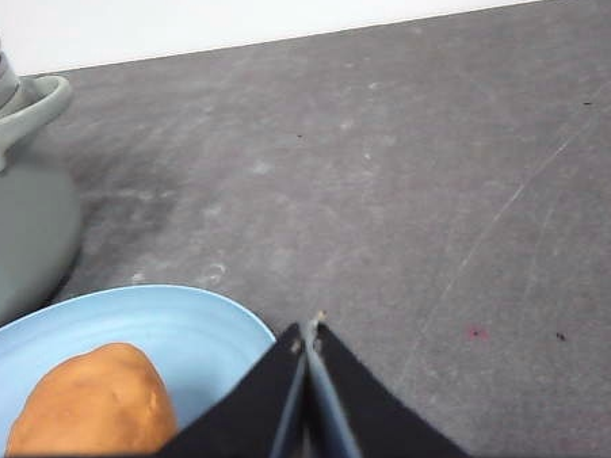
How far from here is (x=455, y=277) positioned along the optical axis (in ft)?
1.076

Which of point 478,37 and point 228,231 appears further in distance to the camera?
point 478,37

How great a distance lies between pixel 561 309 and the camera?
293 millimetres

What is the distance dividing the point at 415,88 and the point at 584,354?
1.095 ft

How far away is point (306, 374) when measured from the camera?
112mm

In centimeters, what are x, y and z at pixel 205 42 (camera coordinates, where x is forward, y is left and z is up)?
(78.3, 12.9, 24.0)

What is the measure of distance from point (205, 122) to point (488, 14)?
13.69 inches

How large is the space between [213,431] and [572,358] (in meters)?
0.226

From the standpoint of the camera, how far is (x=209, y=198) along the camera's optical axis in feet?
1.492

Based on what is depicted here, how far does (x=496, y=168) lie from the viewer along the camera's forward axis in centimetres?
40.8

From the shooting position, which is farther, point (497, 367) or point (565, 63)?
point (565, 63)

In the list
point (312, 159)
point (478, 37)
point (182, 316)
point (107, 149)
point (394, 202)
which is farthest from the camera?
point (478, 37)

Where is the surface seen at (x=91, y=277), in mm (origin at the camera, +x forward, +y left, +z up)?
(399, 139, -31)

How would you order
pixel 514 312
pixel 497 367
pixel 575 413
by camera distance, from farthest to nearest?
1. pixel 514 312
2. pixel 497 367
3. pixel 575 413

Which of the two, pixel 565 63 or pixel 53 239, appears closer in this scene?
pixel 53 239

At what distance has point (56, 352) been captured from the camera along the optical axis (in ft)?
1.072

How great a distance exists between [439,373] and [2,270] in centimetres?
23.1

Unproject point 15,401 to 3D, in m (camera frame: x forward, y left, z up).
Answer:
(0.309, 0.145, -0.086)

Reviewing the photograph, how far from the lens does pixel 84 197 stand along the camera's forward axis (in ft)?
1.631

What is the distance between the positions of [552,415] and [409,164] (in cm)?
22.6

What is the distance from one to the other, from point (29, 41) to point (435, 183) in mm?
654

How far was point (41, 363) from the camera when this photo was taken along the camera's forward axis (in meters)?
0.323

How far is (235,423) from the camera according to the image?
87 millimetres
